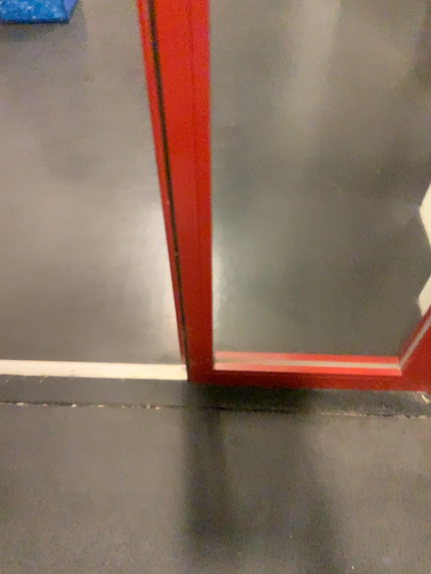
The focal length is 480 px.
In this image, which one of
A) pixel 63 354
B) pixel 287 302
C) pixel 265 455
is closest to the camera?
pixel 265 455

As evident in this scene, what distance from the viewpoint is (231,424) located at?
1.26 meters

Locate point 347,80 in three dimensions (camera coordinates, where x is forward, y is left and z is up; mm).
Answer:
(2275, -628, 944)

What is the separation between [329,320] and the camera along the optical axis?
4.75 ft

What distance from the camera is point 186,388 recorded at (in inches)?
51.9

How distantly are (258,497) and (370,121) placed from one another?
1.63 metres

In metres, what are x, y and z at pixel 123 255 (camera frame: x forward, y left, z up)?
(1.60, 0.30, 0.08)

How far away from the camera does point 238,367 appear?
4.09 feet

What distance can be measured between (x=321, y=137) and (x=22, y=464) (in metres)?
1.62

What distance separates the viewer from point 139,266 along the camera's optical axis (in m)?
1.57

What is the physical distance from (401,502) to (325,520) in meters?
0.19

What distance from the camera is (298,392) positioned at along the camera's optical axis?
1.30 m

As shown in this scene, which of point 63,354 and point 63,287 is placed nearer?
point 63,354

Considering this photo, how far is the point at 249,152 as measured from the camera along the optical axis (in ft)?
6.37

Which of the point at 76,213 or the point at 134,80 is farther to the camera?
the point at 134,80

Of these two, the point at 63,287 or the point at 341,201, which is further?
the point at 341,201

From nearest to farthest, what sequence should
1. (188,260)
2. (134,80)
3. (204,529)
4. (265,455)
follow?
(188,260) < (204,529) < (265,455) < (134,80)

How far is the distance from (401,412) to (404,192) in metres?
0.89

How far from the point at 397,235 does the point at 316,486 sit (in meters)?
0.92

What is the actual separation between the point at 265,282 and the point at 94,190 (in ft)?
2.43

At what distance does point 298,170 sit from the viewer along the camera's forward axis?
6.18 ft

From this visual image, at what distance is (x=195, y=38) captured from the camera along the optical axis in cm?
57

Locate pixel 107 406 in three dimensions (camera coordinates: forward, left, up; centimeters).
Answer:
(129, 29, -33)
